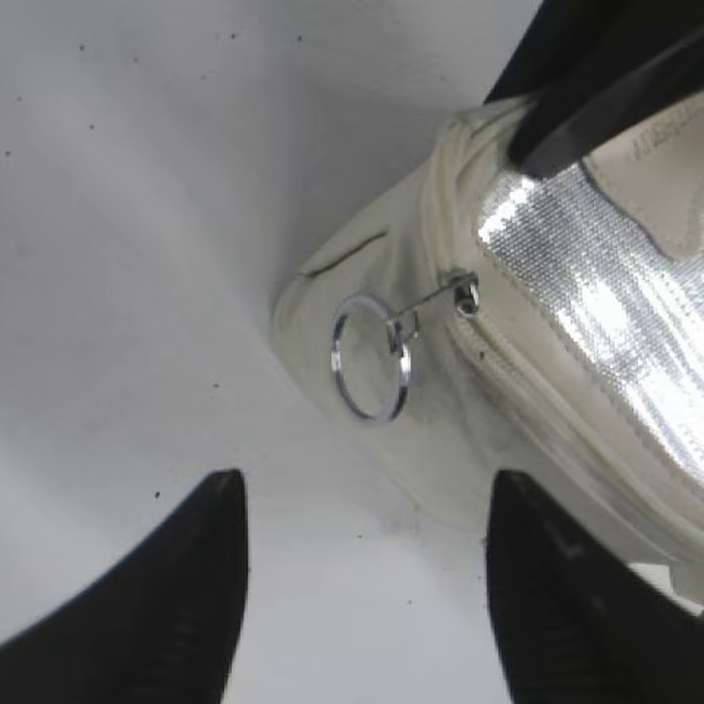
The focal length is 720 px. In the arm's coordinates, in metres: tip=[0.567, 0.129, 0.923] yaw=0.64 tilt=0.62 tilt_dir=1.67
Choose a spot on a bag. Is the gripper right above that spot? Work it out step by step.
Bag: at (602, 329)
Spot straight below the gripper: (212, 475)
Offset right in the picture ≈ 0.073 m
Offset up in the picture ≈ 0.041 m
Picture right, in the arm's axes = (cos(yaw), sin(yaw)) = (cos(0.64), sin(0.64)) = (0.802, 0.597)
Picture up, in the arm's axes = (-sin(yaw), cos(yaw)) = (-0.597, 0.802)
Move = offset right × picture right + offset up × picture up = 0.073 × (0.802, 0.597) + 0.041 × (-0.597, 0.802) = (0.034, 0.076) m
New position = tip + move = (0.567, 0.129) + (0.034, 0.076) = (0.601, 0.205) m
Distance to move = √(0.034² + 0.076²) = 0.083 m
Lined up (within 0.02 m)? 0.083 ≥ 0.02, so no
